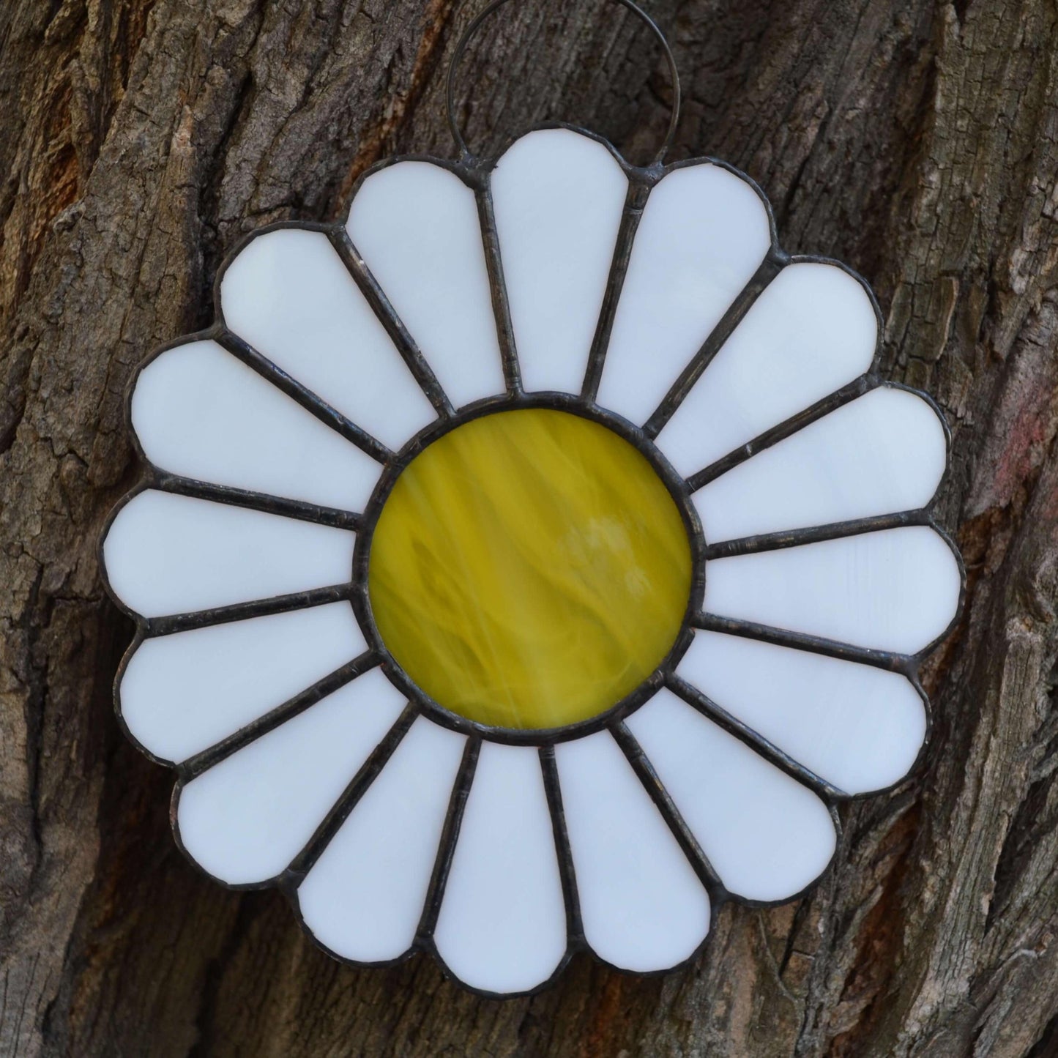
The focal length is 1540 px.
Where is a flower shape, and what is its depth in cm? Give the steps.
Location: (527, 564)
Edges: (203, 869), (844, 272)
Span in the image = √((844 − 203)² + (869 − 272)²) = 876 px
Real span ≈ 16.1 cm
Depth = focal length × real span ÷ span in the image = 1540 × 16.1 ÷ 876 = 28.3 cm
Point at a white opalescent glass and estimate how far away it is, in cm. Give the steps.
Location: (556, 247)
Edges: (551, 387), (560, 129)
Span in the image = √((560 − 551)² + (387 − 129)²) = 258 px
Real span ≈ 4.7 cm
Depth = focal length × real span ÷ span in the image = 1540 × 4.7 ÷ 258 = 28.1 cm
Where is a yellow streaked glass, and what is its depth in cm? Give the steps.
Location: (530, 570)
Edges: (394, 656), (663, 485)
Span in the image = √((663 − 394)² + (656 − 485)²) = 319 px
Real span ≈ 5.9 cm
Depth = focal length × real span ÷ span in the image = 1540 × 5.9 ÷ 319 = 28.5 cm
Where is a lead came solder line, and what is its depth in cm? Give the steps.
Location: (615, 282)
Edges: (587, 398), (640, 176)
Span in the image = √((640 − 587)² + (398 − 176)²) = 228 px
Real span ≈ 4.1 cm
Depth = focal length × real span ÷ span in the image = 1540 × 4.1 ÷ 228 = 27.7 cm
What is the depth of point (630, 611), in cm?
28.4
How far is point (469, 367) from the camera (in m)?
0.279
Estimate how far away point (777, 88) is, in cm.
33.3
